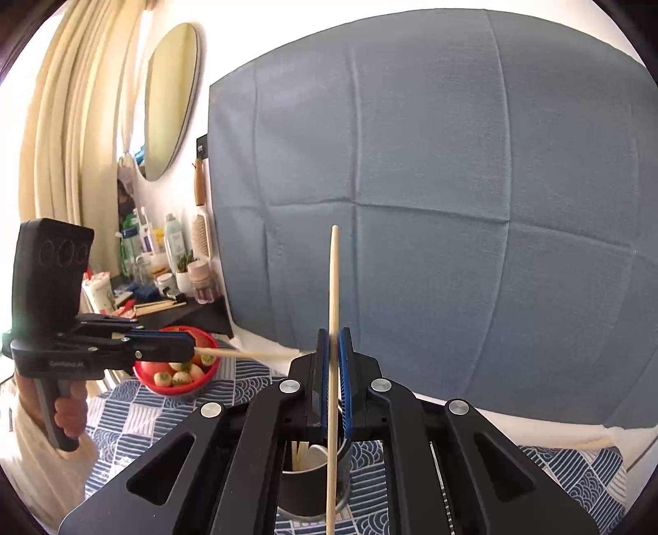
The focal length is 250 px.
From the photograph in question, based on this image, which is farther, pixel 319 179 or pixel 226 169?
pixel 226 169

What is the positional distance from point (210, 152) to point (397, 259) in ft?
1.572

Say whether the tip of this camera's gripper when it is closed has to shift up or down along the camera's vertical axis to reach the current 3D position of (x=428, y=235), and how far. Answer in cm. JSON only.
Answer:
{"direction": "up", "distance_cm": 8.6}

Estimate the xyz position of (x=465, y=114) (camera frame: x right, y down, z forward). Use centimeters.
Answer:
(16.4, -19.0, 22.5)

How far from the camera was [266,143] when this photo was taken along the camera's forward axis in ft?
1.307

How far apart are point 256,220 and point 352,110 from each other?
27.3 cm

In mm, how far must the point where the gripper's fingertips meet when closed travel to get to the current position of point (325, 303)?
308

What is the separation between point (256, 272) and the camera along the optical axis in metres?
0.521

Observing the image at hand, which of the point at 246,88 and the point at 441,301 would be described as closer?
the point at 441,301

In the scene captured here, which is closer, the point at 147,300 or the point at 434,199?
the point at 434,199

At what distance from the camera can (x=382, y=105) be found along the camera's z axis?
0.276 m

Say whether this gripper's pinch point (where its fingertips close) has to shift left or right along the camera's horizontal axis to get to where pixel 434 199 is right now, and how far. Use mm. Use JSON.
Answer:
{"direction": "right", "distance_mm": 130}

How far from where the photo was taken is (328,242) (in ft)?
1.281

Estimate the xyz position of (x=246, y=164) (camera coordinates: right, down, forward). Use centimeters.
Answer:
(-15.6, -21.1, 44.0)

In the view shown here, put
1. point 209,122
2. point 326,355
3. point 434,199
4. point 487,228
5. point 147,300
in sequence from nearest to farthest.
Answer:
point 326,355 → point 487,228 → point 434,199 → point 209,122 → point 147,300

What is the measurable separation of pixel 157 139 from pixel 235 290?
0.600 metres

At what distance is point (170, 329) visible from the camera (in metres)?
0.457

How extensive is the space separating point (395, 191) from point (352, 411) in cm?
29.2

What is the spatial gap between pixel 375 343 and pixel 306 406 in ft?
1.149

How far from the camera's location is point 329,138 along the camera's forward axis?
1.095 ft

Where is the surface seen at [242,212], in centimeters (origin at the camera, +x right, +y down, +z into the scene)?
(-17.6, -12.5, 48.8)

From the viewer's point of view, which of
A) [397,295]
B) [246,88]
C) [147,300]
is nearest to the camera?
[397,295]

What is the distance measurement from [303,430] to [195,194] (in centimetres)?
61.3

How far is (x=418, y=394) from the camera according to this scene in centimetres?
39.0

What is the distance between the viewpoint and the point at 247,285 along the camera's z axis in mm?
552

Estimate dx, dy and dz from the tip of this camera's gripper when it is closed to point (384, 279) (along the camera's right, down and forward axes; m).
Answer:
(0.079, -0.029, 0.228)

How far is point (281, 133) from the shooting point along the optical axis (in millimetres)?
375
